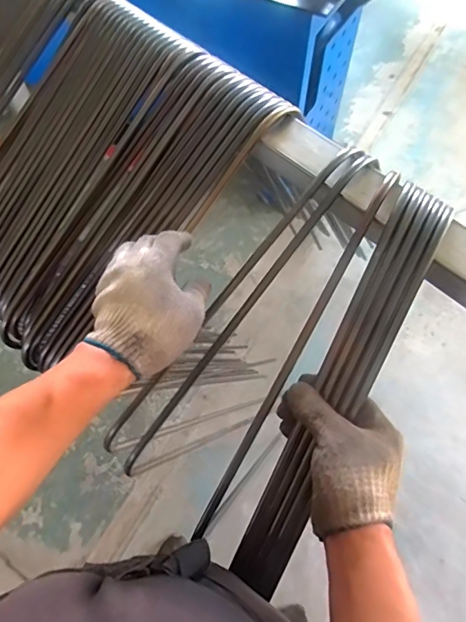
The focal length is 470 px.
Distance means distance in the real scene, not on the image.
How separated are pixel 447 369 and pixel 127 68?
1.554 m

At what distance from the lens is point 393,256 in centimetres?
46.1

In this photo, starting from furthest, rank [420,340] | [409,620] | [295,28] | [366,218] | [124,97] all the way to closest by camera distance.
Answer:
[420,340]
[295,28]
[124,97]
[366,218]
[409,620]

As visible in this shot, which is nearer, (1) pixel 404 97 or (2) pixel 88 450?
(2) pixel 88 450

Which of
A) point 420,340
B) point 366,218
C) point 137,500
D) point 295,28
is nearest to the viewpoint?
point 366,218

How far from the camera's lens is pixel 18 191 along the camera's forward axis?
2.072 feet

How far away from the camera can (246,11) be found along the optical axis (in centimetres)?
128.1

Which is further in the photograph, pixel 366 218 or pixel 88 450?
pixel 88 450

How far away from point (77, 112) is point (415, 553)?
1517 millimetres

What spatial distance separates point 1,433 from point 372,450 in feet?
0.999

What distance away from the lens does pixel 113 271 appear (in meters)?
0.450

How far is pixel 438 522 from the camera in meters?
1.514

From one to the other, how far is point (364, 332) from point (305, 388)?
7.8cm

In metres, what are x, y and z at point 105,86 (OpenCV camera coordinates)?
(-0.166, -0.293, 0.595)

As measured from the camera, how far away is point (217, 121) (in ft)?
1.769

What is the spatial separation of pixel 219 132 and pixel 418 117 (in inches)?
77.33

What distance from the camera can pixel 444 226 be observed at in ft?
1.486

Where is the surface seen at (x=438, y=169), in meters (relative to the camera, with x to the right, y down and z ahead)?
(0.866, -0.604, 2.051)

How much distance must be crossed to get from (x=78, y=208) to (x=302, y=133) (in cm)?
29.2

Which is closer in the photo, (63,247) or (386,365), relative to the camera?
(63,247)

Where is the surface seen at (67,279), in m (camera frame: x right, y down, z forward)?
(-0.207, -0.040, 0.577)

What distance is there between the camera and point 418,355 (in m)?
1.768

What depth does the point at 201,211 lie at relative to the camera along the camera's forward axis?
54.1cm
